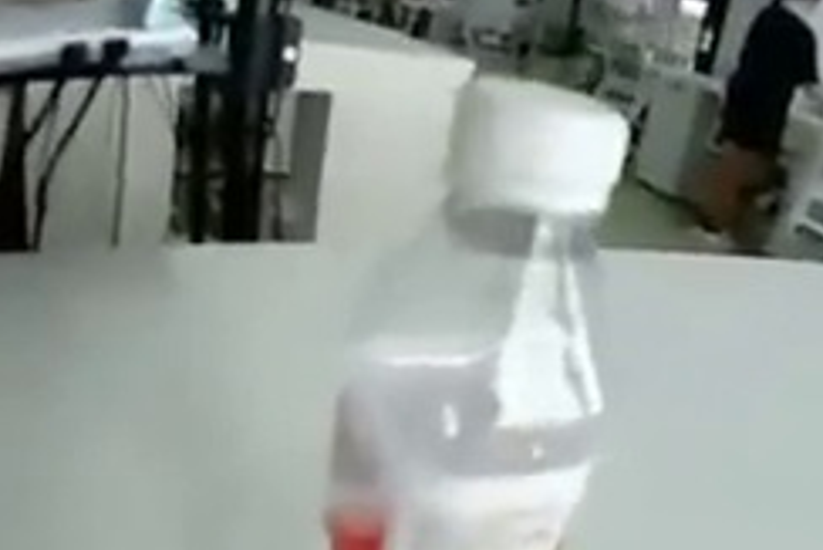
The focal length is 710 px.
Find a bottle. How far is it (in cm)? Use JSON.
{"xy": [473, 399], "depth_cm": 13.1}
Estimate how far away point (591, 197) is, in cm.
12.1
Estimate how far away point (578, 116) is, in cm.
11.4
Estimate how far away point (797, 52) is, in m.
2.573
